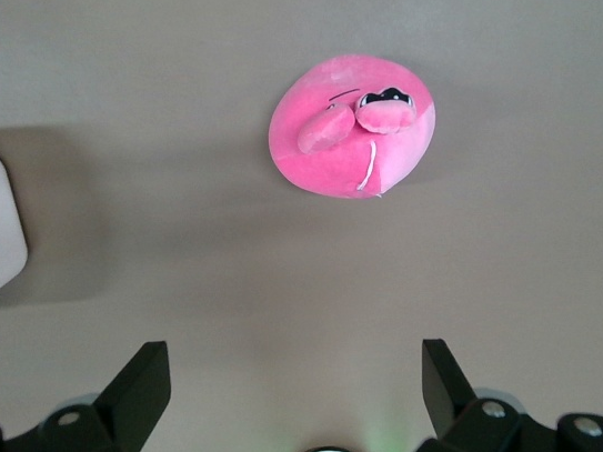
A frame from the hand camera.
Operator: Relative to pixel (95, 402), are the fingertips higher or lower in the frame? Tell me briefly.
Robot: In the frame, the fingertips appear higher than pixel (95, 402).
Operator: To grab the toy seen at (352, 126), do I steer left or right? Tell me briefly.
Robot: right
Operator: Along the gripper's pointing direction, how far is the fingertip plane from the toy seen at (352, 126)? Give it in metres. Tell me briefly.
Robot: Around 0.246 m to go.
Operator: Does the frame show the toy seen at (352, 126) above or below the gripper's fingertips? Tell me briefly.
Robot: In the frame, the toy seen at (352, 126) is above the gripper's fingertips.
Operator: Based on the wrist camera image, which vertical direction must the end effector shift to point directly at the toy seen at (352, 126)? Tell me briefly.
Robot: Up, in the image.
